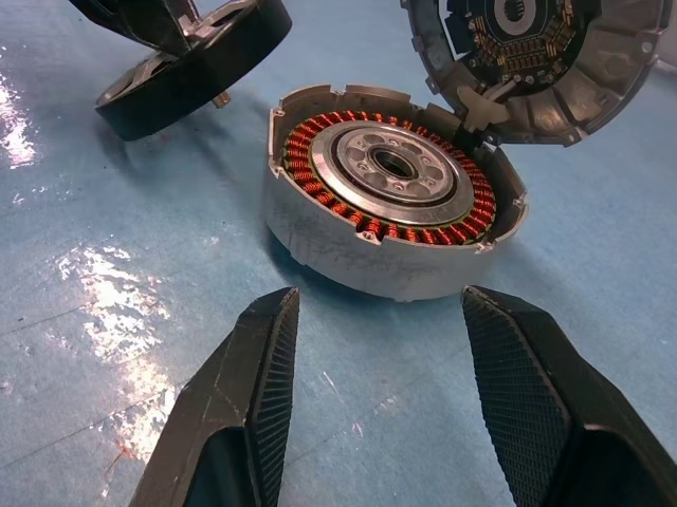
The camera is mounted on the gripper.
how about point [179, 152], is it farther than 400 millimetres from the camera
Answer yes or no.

no

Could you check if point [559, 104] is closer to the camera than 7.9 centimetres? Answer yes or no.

no

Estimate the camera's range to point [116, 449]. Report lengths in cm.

10.0 centimetres

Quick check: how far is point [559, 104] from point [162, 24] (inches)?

5.5 inches

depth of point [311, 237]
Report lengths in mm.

131 millimetres

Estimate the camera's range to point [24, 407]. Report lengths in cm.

10.2 centimetres

